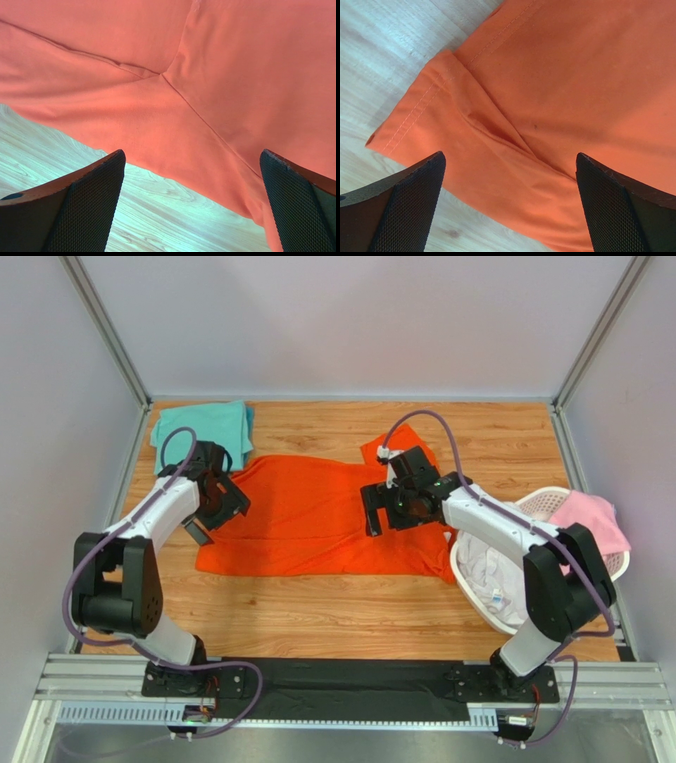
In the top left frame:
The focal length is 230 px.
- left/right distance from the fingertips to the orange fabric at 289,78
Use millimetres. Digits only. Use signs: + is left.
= -79
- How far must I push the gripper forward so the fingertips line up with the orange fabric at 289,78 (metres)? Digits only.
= 0.067
